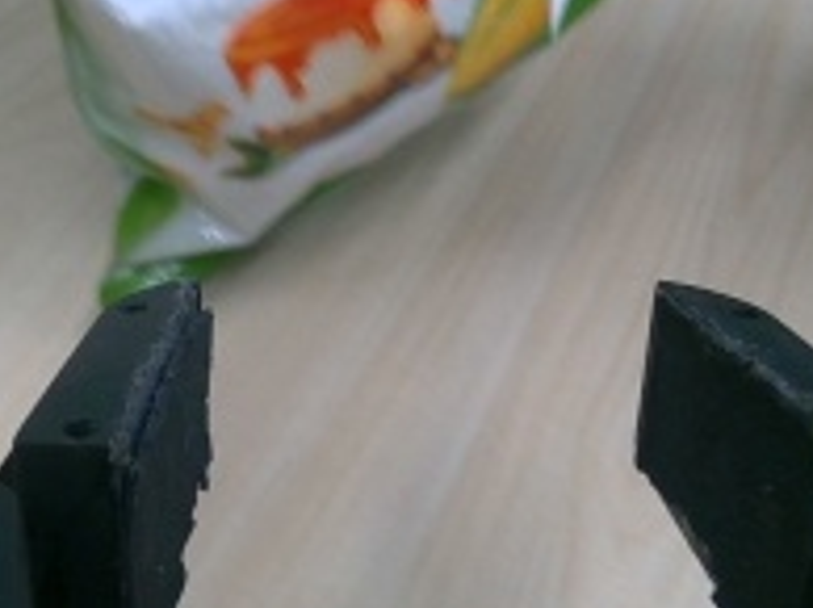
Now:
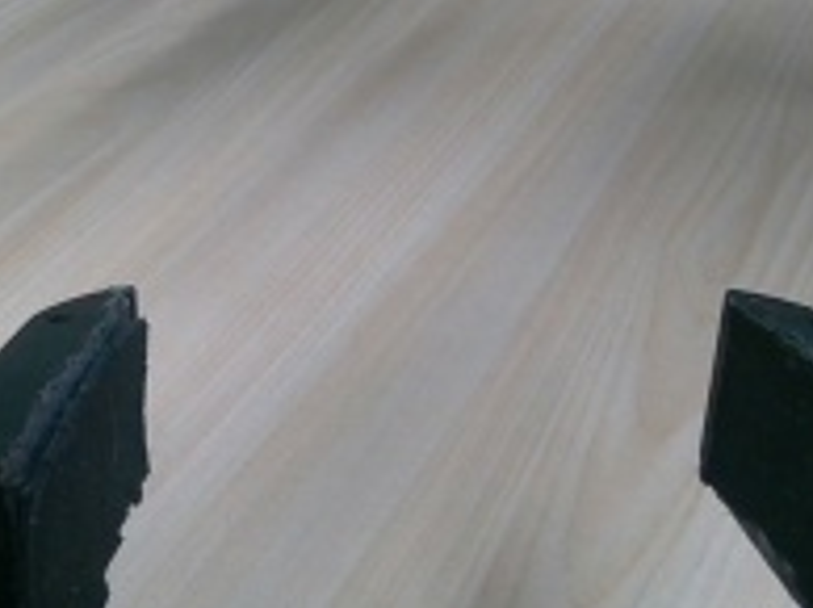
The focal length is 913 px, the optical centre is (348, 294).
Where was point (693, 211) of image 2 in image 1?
[614, 381]
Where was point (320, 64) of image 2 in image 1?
hidden
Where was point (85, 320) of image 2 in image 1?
on the gripper
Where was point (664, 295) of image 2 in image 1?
[585, 502]
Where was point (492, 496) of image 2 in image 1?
out of view
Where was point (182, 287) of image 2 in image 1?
hidden
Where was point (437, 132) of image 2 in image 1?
[322, 284]
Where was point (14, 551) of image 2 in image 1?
on the gripper
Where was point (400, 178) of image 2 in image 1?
[278, 351]
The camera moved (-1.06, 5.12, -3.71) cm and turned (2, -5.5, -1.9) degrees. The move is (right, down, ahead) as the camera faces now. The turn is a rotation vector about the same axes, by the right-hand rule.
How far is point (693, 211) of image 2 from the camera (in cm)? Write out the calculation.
Match in image 1: (614, 381)
Lens distortion: small
Without the rotation = (614, 381) rotated by (-2, 5.5, 1.9) degrees = (710, 427)
Disparity in y = 427 − 211 = 216 px
Pixels from centre = 427 − 294 = 133 px
Depth = (focal length × move down − pixels from centre × move ahead) ÷ disparity = (913 × 5.12 − 133 × (-3.71)) ÷ 216 = (4674.56 − (-493.43)) ÷ 216 = 5167.99 ÷ 216 = 23.9 cm
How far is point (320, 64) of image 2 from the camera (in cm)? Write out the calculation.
Match in image 1: hidden, so can't triangulate
Estimated depth ≈ 27.8 cm
